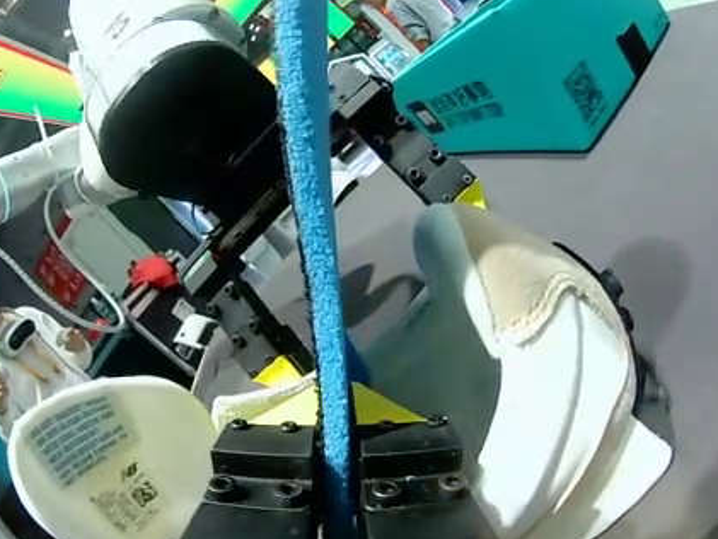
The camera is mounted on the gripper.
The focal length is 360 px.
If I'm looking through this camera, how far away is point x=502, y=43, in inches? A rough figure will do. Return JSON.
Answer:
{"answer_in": 9}
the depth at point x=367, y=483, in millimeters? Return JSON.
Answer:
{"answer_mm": 73}
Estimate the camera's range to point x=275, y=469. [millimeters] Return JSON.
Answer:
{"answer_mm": 76}
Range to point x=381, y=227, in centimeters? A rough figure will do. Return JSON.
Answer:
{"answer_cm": 52}
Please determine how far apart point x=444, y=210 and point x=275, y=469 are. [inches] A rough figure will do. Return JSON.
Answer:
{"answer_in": 3}
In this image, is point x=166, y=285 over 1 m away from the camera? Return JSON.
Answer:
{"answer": true}
